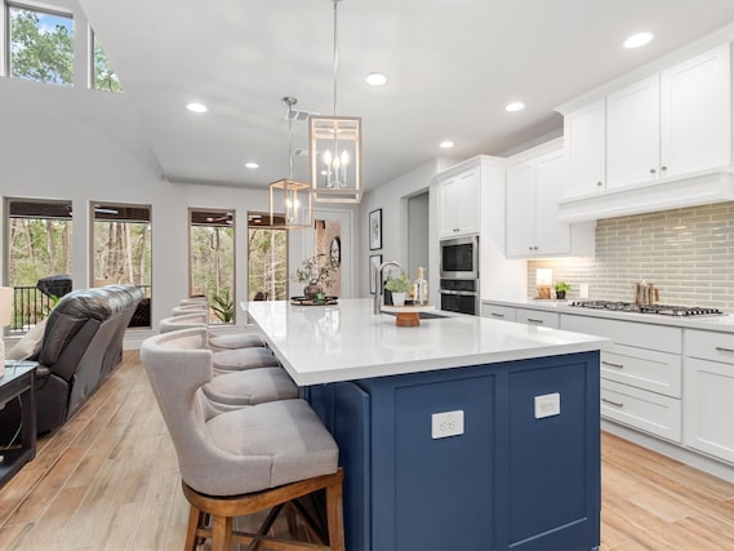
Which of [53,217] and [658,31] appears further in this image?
[53,217]

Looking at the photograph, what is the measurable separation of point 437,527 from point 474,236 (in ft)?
11.4

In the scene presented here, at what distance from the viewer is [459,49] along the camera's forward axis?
2.66 m

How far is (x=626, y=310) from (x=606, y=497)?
1292 mm

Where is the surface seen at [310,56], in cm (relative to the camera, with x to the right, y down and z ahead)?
(-38, -148, 274)

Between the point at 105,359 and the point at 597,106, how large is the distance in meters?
4.92

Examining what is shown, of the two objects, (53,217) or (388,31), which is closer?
(388,31)

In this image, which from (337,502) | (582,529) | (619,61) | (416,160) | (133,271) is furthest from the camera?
(133,271)

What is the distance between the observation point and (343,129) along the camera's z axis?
2322 mm

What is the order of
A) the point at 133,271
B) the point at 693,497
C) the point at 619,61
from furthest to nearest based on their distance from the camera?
the point at 133,271 > the point at 619,61 > the point at 693,497

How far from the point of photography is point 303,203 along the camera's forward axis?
720 cm

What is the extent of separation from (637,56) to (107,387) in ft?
17.4

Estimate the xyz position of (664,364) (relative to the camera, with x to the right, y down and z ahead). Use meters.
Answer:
(1.86, 0.56, 2.51)

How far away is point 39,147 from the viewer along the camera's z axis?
569 cm

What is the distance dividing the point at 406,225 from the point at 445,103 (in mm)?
2811

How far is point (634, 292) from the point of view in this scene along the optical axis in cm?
333

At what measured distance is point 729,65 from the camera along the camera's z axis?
2391 mm

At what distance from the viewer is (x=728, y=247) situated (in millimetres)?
2670

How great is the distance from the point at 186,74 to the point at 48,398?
8.28 feet

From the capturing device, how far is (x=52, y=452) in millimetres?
2667

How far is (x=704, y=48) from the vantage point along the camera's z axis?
2.50 metres

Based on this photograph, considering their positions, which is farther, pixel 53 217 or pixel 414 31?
pixel 53 217

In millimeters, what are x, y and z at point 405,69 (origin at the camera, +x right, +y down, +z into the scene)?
(279, -1484, 2909)
